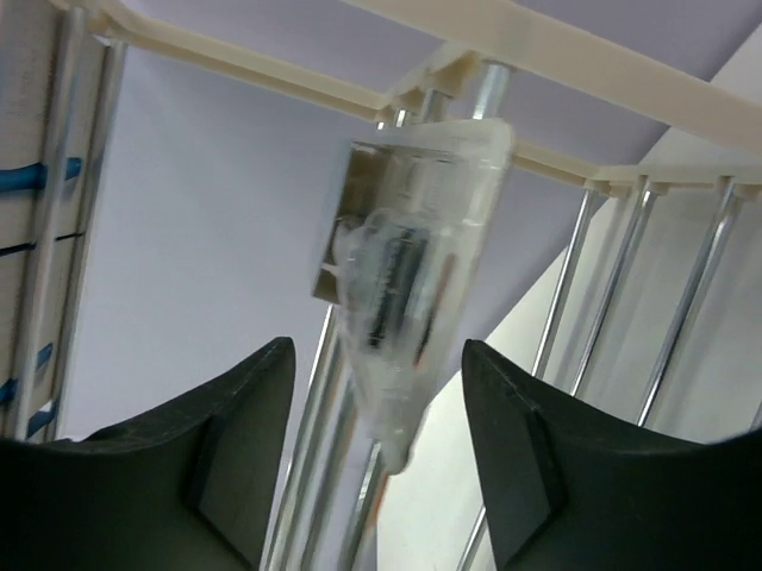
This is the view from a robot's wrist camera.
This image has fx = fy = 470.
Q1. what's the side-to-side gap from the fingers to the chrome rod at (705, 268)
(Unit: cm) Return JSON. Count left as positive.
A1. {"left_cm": -18.8}

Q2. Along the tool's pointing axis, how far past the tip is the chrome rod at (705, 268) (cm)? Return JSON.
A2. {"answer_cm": 9.4}

